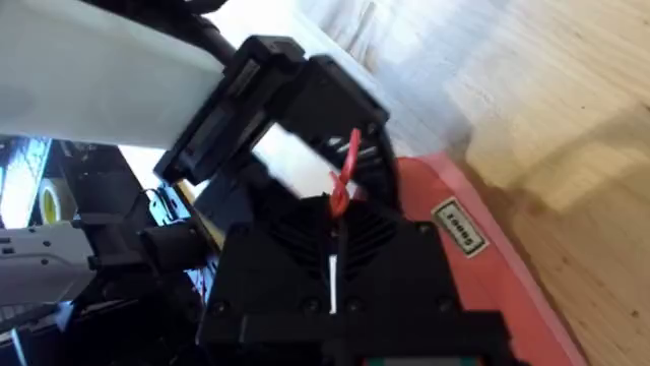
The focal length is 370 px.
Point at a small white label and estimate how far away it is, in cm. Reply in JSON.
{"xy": [450, 215], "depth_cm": 23.1}
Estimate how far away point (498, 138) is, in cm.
26.6
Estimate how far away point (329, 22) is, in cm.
34.6
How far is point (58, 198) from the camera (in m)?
0.680
